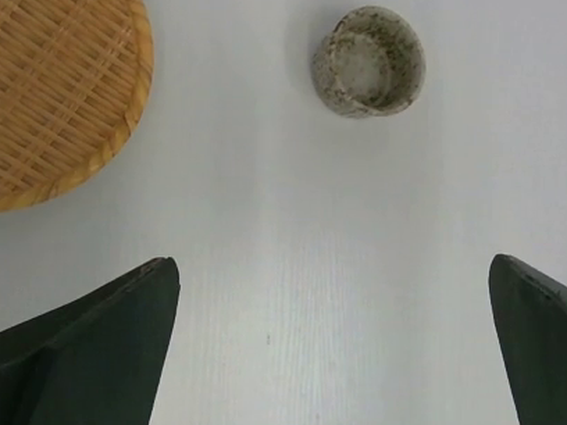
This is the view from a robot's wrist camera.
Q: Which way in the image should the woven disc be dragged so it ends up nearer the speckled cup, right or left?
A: right
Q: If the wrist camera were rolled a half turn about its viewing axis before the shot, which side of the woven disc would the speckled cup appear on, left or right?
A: left
